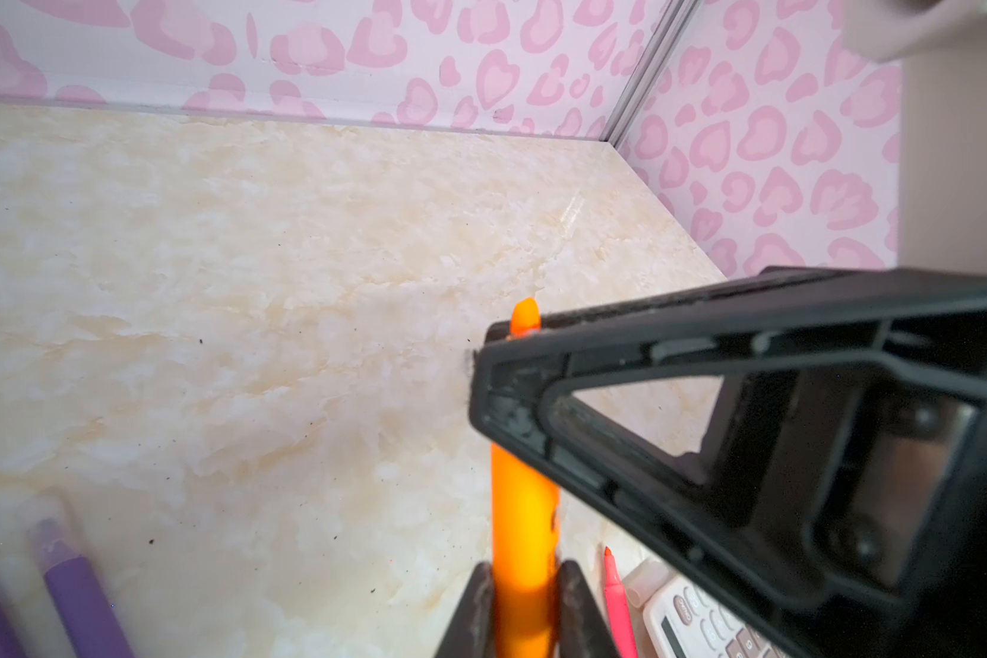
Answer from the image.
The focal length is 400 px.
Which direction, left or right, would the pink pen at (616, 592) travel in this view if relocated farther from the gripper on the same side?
Right.

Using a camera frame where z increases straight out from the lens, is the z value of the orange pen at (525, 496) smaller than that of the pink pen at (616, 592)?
Yes.

